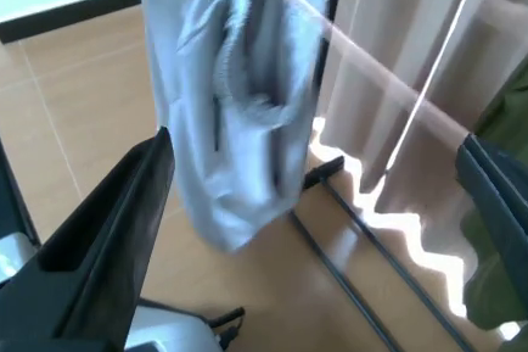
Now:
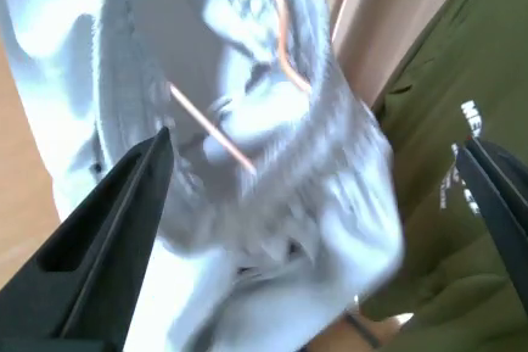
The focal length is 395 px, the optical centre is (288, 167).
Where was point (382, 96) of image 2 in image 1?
[501, 95]
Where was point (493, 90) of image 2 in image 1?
out of view
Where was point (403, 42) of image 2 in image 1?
out of view
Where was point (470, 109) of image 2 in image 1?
out of view
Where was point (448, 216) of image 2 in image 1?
out of view
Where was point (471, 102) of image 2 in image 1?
out of view
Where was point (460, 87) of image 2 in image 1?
out of view
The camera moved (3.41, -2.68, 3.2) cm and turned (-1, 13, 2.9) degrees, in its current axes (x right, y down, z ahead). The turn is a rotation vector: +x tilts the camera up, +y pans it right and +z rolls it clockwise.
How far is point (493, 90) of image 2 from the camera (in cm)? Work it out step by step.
Match in image 1: out of view, so can't triangulate
Depth ≈ 43.9 cm
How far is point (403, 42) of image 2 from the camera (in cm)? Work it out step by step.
Match in image 1: out of view, so can't triangulate
Depth ≈ 68.9 cm
